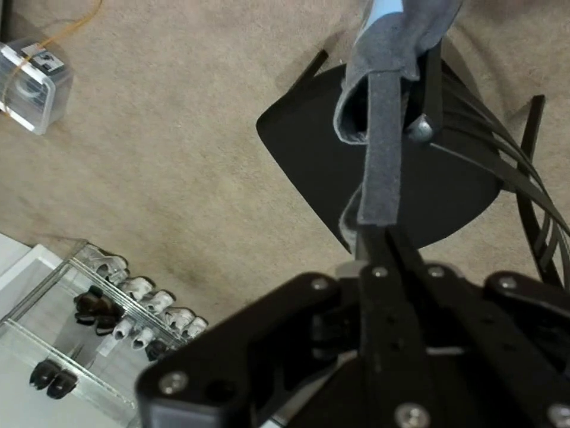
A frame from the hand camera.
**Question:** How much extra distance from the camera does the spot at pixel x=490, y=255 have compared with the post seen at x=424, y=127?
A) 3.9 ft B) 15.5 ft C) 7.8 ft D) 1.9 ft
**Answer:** A

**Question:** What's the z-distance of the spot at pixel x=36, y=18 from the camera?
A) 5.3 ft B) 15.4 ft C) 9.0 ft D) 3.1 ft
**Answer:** A

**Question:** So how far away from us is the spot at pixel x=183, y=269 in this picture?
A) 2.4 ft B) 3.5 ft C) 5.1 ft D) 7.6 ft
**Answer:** D

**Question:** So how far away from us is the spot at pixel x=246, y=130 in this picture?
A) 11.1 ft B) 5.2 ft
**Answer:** B

